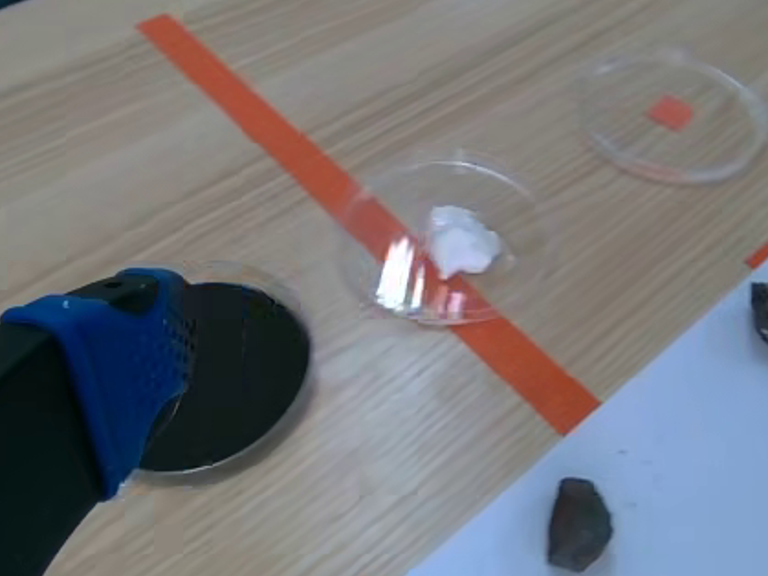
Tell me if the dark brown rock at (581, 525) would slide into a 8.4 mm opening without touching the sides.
no
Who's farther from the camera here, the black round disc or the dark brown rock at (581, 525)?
The black round disc is more distant.
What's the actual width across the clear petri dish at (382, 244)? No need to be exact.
I'd estimate 91 mm.
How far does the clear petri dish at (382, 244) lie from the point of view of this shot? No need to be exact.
Its depth is about 302 mm.
